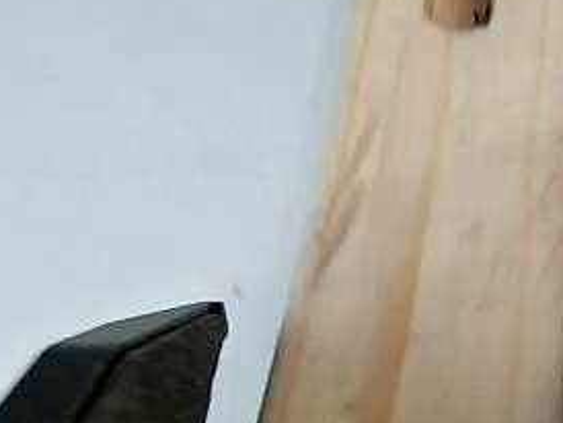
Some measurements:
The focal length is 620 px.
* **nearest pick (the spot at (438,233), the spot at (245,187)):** the spot at (438,233)
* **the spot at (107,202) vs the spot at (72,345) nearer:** the spot at (72,345)
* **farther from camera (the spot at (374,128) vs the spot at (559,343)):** the spot at (374,128)
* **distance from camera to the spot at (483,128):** 9.4 centimetres
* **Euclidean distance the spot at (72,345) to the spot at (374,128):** 5.3 centimetres
